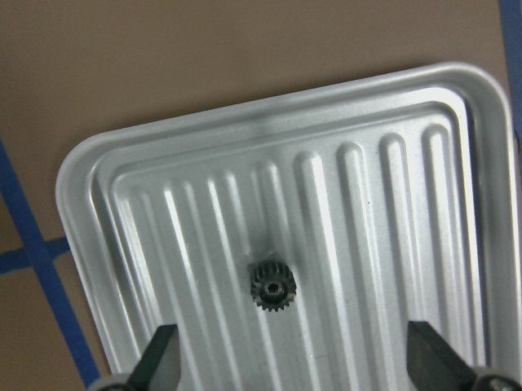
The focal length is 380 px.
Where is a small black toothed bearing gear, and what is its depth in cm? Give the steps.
Position in the image: (272, 283)
Endpoints: (273, 259), (273, 309)
Size in the image = 309 - 259 = 50 px
True size ≈ 2.3 cm
Distance from the camera = focal length · true size / size in the image = 380 · 2.3 / 50 = 17.5 cm
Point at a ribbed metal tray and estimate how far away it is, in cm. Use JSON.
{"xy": [376, 181], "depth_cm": 17.8}
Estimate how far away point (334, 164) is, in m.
0.175
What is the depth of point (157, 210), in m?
0.175
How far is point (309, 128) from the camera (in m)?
0.171
